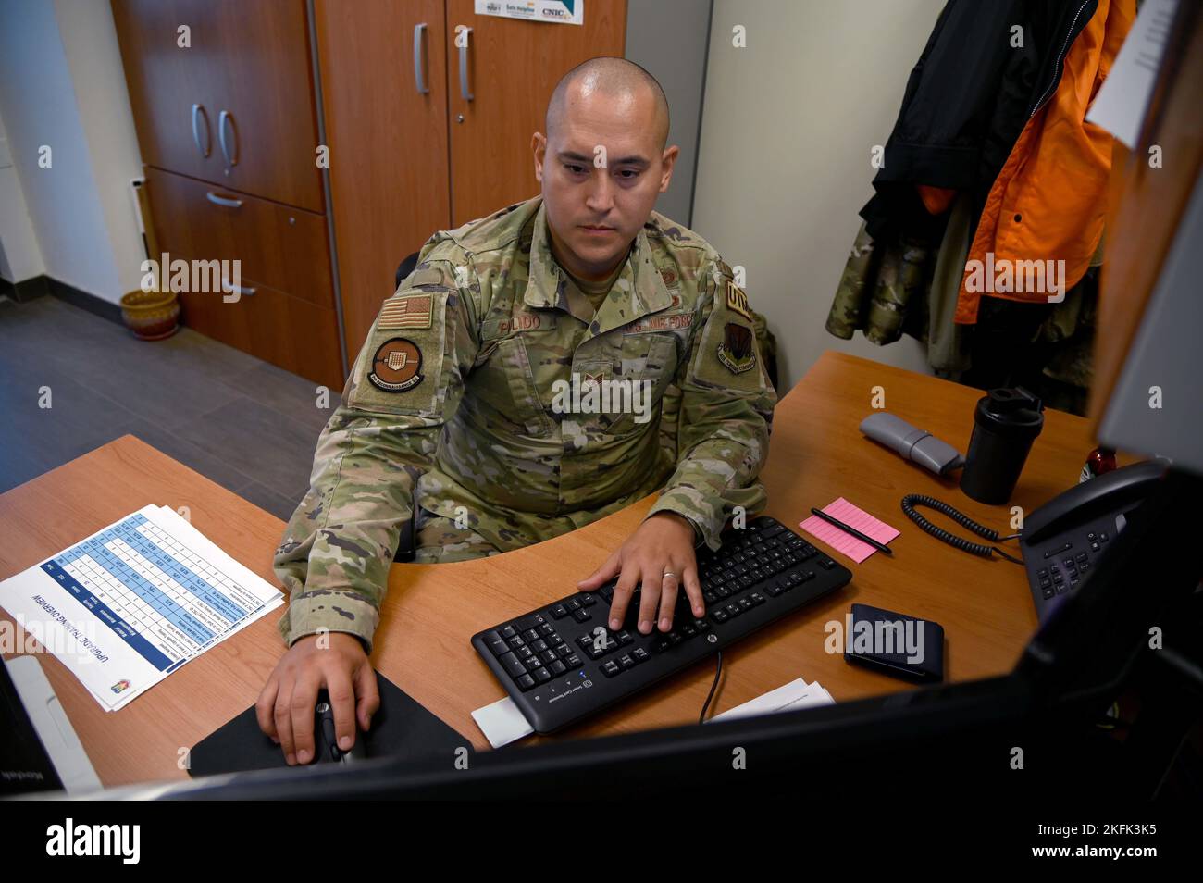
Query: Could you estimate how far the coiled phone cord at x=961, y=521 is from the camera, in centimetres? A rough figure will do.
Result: around 141 centimetres
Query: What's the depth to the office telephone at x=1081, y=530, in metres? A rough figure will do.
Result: around 1.30 metres
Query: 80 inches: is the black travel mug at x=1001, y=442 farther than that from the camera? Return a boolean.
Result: false
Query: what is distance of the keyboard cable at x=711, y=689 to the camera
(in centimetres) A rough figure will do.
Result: around 113 centimetres
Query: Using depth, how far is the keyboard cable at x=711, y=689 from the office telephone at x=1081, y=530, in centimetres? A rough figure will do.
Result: around 53 centimetres
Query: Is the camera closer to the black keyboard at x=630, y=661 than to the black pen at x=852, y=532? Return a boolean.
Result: true
